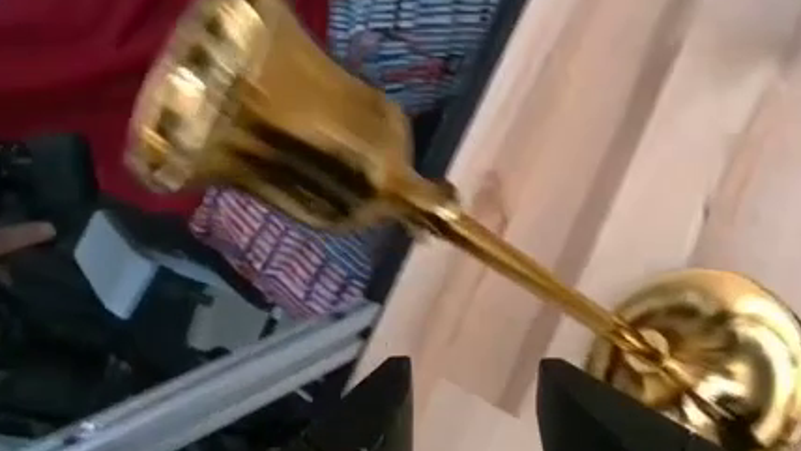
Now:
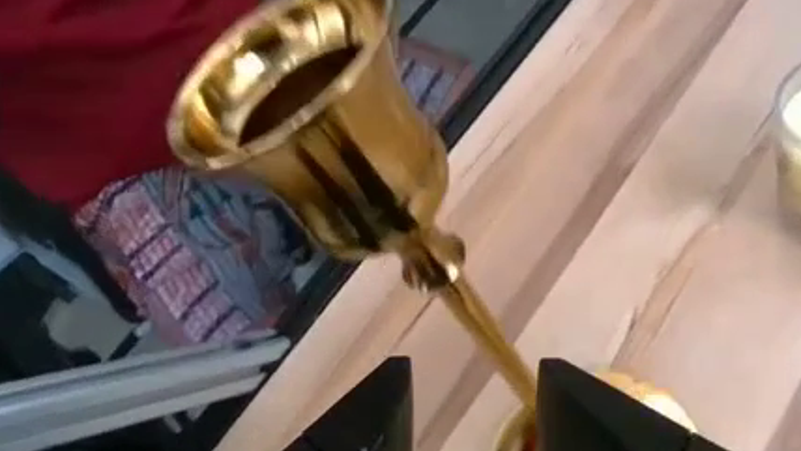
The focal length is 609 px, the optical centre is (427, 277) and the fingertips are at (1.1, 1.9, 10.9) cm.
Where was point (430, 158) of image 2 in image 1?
[374, 112]
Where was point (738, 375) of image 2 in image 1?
out of view
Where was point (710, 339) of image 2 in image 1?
[794, 210]
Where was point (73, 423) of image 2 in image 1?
[210, 416]
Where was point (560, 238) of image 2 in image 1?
[616, 140]
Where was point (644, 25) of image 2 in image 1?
out of view
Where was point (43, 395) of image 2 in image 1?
[178, 398]
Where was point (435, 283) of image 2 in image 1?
[439, 231]
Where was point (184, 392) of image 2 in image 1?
[295, 370]
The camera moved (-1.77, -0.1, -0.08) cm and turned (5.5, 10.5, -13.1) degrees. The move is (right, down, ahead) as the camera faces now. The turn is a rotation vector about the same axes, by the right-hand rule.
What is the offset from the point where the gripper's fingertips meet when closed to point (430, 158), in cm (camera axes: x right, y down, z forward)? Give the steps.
In image 1: (374, 112)
Lens distortion: small
Without the rotation = (374, 112) rotated by (-5.5, -10.5, 13.1) degrees = (295, 149)
Parallax in x = 295 − 430 = -135 px
Pixels from centre = 295 − 427 = -132 px
Depth = (focal length × move right − pixels from centre × move ahead) / parallax = (609 × (-1.77) − (-132) × (-0.08)) / (-135) = (-1077.93 − 10.56) / (-135) = -1088.49 / (-135) = 8.1 cm
Right of the camera = (x − centre x) × depth / focal length = (430 − 427) × 8.1 / 609 = 0.0 cm
Down from the camera = (y − centre y) × depth / focal length = (158 − 277) × 8.1 / 609 = -1.6 cm
Offset = (right, down, depth) − fingertips = (0.0, -1.6, 8.1) − (1.1, 1.9, 10.9) = (-1.1, -3.5, -2.8) cm
Is that point where the fingertips would close? no
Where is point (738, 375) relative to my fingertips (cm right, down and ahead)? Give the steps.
In image 1: out of view, so can't triangulate
Depth by eye ≈ 18.8 cm
Right of the camera = (x − centre x) × depth / focal length = (738 − 427) × 18.8 / 609 = 9.6 cm
Down from the camera = (y − centre y) × depth / focal length = (375 − 277) × 18.8 / 609 = 3.0 cm
Offset = (right, down, depth) − fingertips = (9.6, 3.0, 18.8) − (1.1, 1.9, 10.9) = (8.5, 1.1, 7.9) cm
Is that point where the fingertips would close? no
